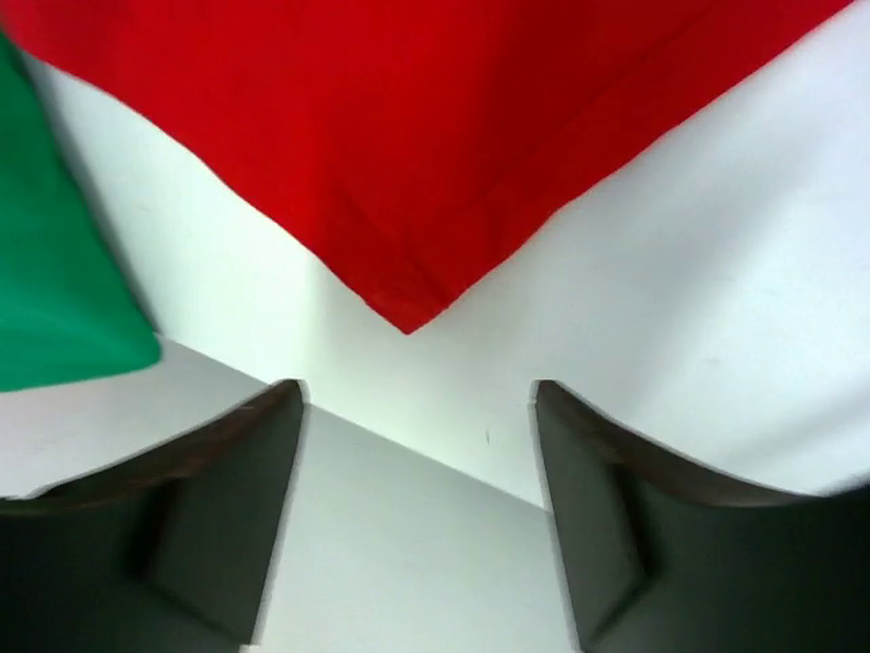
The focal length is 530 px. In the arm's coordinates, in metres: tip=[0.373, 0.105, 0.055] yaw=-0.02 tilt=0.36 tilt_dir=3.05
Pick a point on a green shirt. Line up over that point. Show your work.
Green shirt: pixel (55, 299)
Spot straight below the gripper: (472, 278)
Error right in the image ~ -0.171 m
Error up in the image ~ -0.034 m
Image right, in the arm's axes = (cos(yaw), sin(yaw)) = (cos(-0.02), sin(-0.02)) = (1.000, -0.020)
Image up, in the arm's axes = (-sin(yaw), cos(yaw)) = (0.020, 1.000)
Move = error right * image right + error up * image up = -0.171 * (1.000, -0.020) + (-0.034) * (0.020, 1.000) = (-0.172, -0.031) m
Target = tip + move = (0.373, 0.105) + (-0.172, -0.031) = (0.201, 0.074) m
Distance to move = sqrt((-0.172)**2 + (-0.031)**2) = 0.175 m
Lined up before moving (within 0.02 m)? 0.175 >= 0.02, so no
